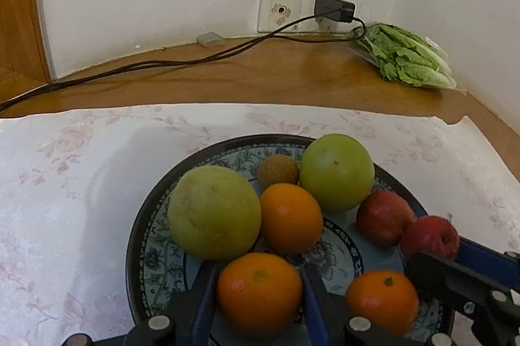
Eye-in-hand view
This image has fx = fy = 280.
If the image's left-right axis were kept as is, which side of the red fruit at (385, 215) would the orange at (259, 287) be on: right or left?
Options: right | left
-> left
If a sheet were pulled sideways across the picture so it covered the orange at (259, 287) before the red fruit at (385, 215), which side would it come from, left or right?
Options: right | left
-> left
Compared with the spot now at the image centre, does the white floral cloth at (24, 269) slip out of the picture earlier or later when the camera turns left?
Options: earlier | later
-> later
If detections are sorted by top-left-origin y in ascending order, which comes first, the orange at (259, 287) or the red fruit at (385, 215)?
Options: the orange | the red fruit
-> the red fruit
